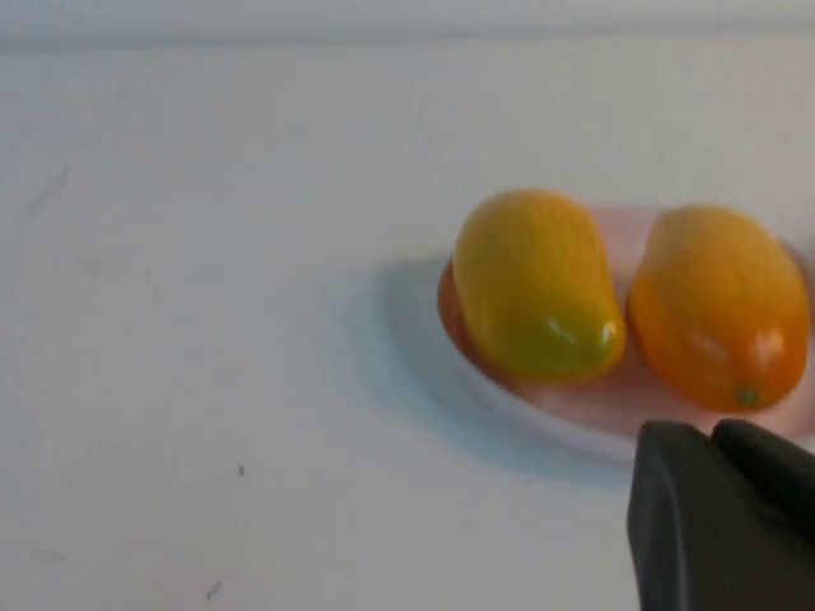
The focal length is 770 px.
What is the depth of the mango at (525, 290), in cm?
30.7
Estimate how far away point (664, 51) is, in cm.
62.6
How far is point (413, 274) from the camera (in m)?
0.39
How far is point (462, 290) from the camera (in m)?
0.33
